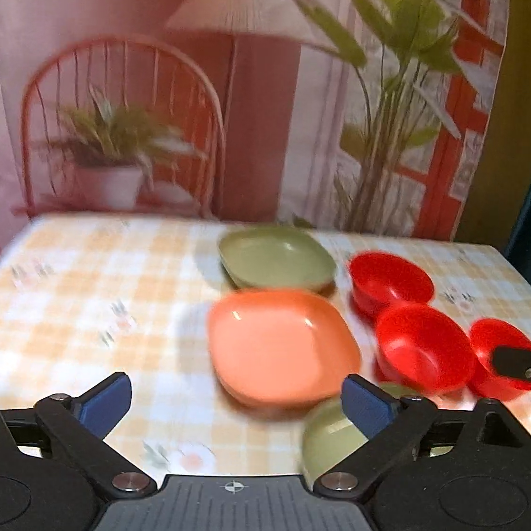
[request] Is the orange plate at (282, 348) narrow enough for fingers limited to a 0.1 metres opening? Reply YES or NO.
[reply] NO
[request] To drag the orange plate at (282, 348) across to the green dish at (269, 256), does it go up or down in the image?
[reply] Up
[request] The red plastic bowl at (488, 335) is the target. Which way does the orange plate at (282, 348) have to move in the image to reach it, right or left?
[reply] Right
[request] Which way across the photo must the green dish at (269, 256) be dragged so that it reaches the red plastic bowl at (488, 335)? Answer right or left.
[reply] Right
